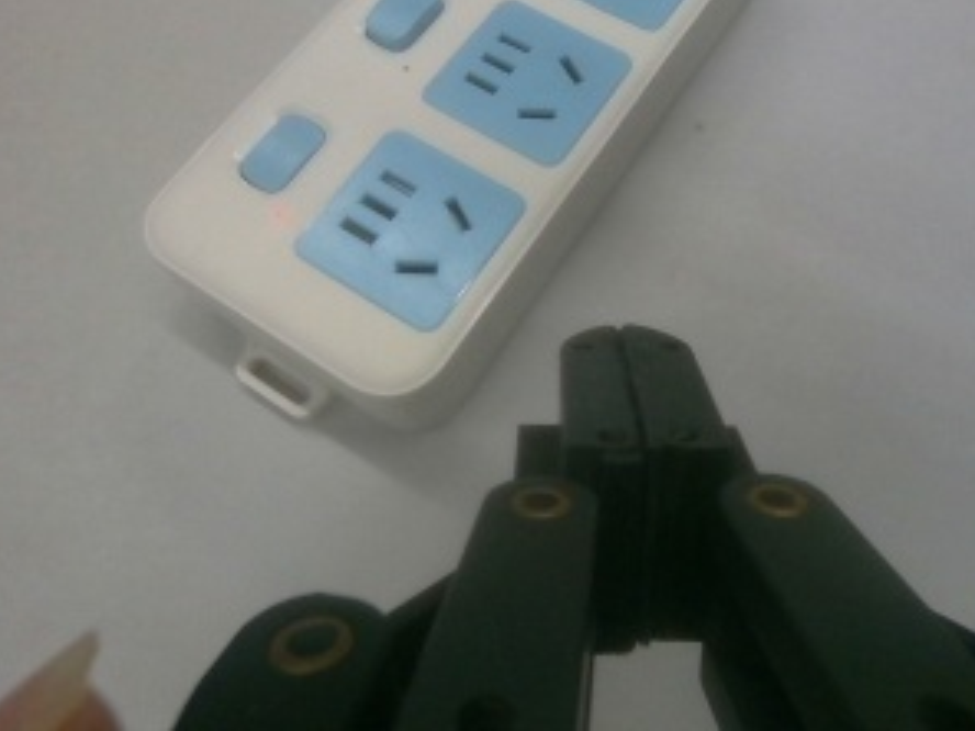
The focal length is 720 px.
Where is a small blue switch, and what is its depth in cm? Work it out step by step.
Location: (278, 149)
Edges: (252, 186), (311, 119)
Apparent size = sqrt((311 - 252)**2 + (186 - 119)**2) = 89 px
Actual size ~ 1.9 cm
Distance = focal length * actual size / apparent size = 720 * 1.9 / 89 = 15.4 cm
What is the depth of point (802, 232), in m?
0.175
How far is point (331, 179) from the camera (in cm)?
14.4
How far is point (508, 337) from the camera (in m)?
0.160
